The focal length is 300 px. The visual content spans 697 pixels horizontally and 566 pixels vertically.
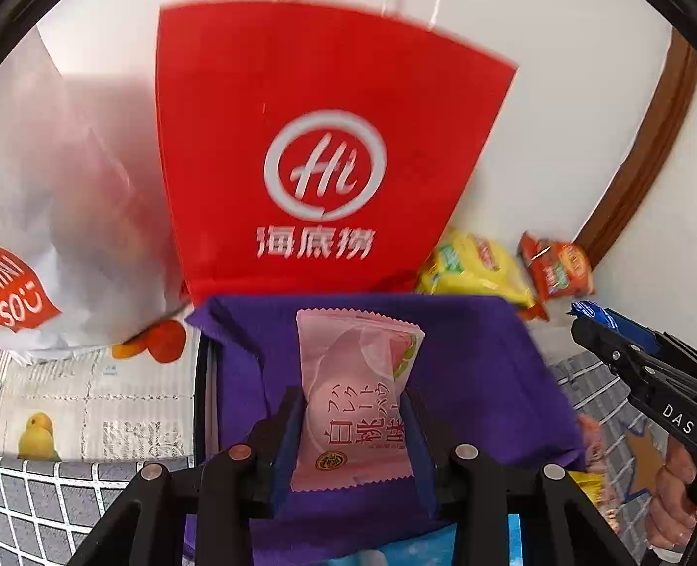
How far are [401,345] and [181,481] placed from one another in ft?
0.297

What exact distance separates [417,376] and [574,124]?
426 millimetres

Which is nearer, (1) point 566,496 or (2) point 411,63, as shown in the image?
(1) point 566,496

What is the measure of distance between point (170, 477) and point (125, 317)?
0.702 ft

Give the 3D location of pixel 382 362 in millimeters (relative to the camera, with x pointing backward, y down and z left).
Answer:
(-110, 30, -13)

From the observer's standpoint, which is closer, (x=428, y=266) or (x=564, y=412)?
(x=564, y=412)

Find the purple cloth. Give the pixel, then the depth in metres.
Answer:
[480,370], 0.280 metres

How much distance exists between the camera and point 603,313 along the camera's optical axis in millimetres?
148

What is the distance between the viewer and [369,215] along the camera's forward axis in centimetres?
23.2

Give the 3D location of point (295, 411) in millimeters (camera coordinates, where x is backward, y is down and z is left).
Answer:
(-94, 43, 18)

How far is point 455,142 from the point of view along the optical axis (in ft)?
0.633

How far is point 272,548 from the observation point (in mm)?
119

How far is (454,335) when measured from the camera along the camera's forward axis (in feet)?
1.006

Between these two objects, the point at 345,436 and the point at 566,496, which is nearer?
the point at 566,496

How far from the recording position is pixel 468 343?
0.993 feet

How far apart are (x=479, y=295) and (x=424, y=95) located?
0.771 ft

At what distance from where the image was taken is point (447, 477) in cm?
6.2

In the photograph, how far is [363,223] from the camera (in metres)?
0.237
